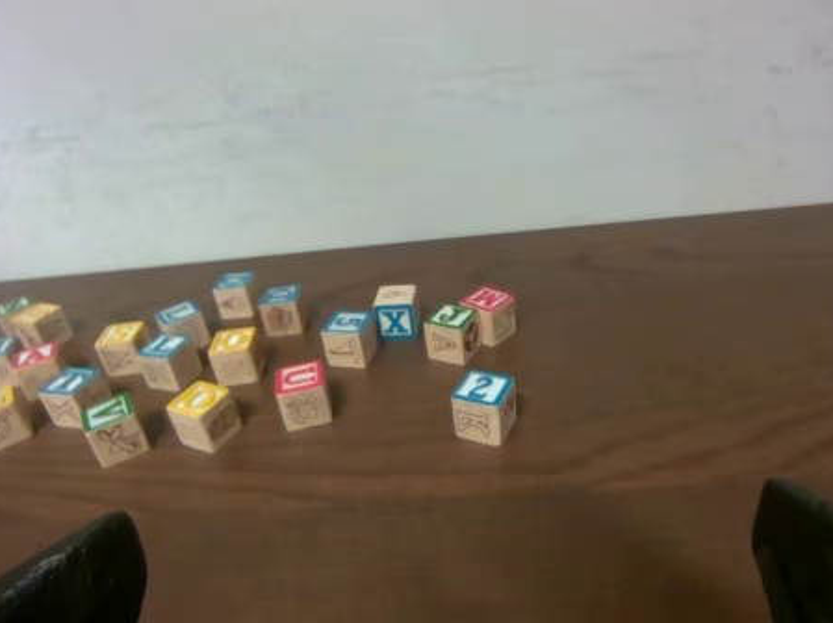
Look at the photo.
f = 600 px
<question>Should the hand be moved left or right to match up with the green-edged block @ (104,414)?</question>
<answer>To grasp the green-edged block @ (104,414), the jaws have to slide left.</answer>
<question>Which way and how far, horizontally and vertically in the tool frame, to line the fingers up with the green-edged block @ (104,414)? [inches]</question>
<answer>Aligning the claw with the green-edged block @ (104,414) in the end effector's frame takes 8 inches to the left and 5 inches down.</answer>
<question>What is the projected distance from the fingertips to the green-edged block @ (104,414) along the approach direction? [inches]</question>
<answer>Along the tool axis, the green-edged block @ (104,414) sits beyond the tool tip by 10 inches.</answer>
